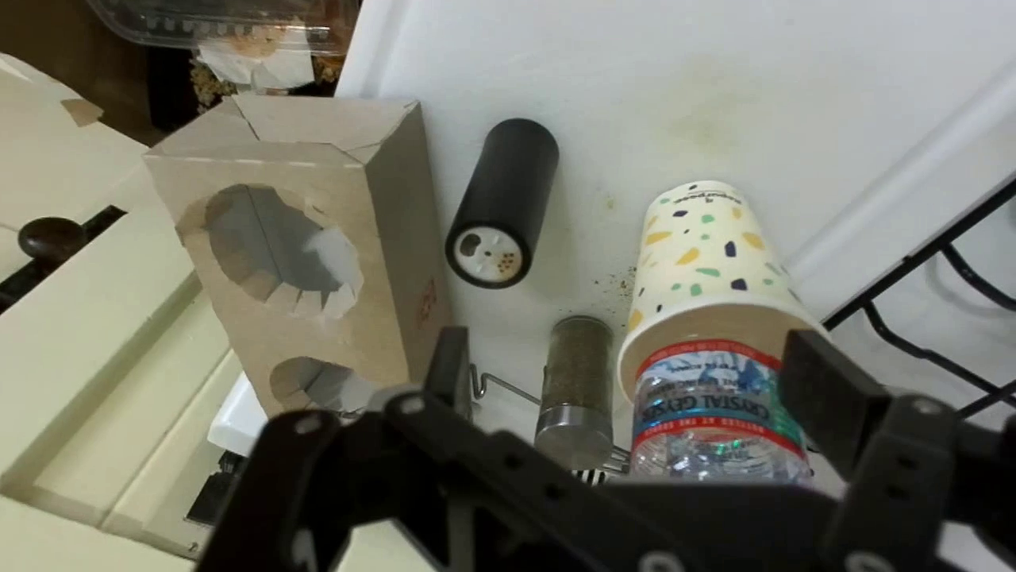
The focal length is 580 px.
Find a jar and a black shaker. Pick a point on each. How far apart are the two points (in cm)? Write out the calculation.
Jar: at (577, 385), depth ≈ 34.1 cm
Black shaker: at (509, 199), depth ≈ 25.0 cm
Gap across the image ≈ 10.3 cm
Depth gap = 34.1 − 25.0 = 9.1 cm
Total distance = √(gap across the image² + depth gap²) = √(10.3² + 9.1²) = 13.7 cm
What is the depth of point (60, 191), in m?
0.703
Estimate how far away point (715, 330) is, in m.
0.226
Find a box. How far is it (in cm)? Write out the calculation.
Position in the image: (390, 261)
Opposite edges: (193, 265), (438, 224)
Size in pixels = √((438 − 193)² + (265 − 224)²) = 248 px
True size ≈ 13.1 cm
Distance from the camera = focal length × true size ÷ size in pixels = 580 × 13.1 ÷ 248 = 30.6 cm
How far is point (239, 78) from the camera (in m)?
0.531
